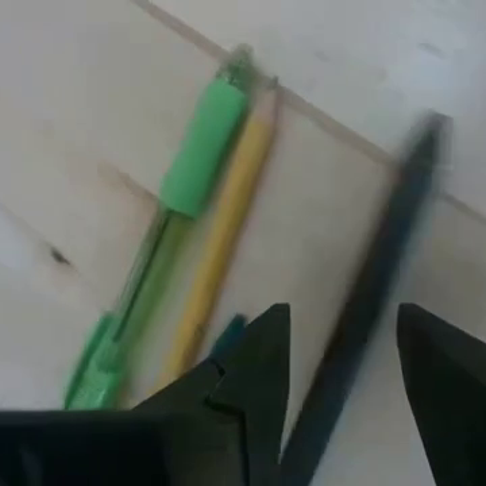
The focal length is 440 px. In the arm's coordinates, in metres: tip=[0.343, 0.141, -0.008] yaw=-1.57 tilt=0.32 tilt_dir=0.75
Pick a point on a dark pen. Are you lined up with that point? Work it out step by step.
Dark pen: pixel (363, 304)
Where the gripper would land: (349, 314)
Gap right in the image ≈ 0.003 m
Gap up in the image ≈ 0.003 m
Image right, in the arm's axes = (cos(yaw), sin(yaw)) = (cos(-1.57), sin(-1.57)) = (0.001, -1.000)
Image up, in the arm's axes = (-sin(yaw), cos(yaw)) = (1.000, 0.001)
Move = gap right × image right + gap up × image up = 0.003 × (0.001, -1.000) + 0.003 × (1.000, 0.001) = (0.003, -0.003) m
Target = tip + move = (0.343, 0.141) + (0.003, -0.003) = (0.346, 0.138) m
Distance to move = √(0.003² + (-0.003)²) = 0.004 m
Lined up (within 0.02 m)? 0.004 < 0.02, so yes
